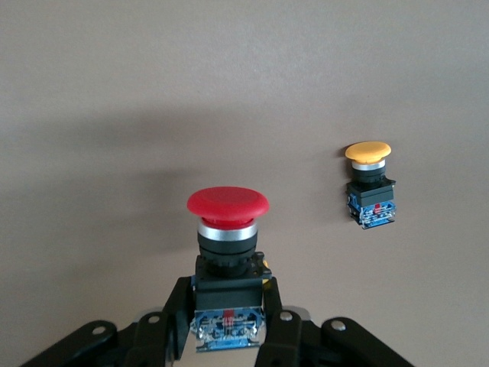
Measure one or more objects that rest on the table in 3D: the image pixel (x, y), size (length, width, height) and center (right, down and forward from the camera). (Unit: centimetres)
yellow push button: [364, 152]; [3.3, 1.5, 3.2]; [11.1, -2.9, 27.2] cm

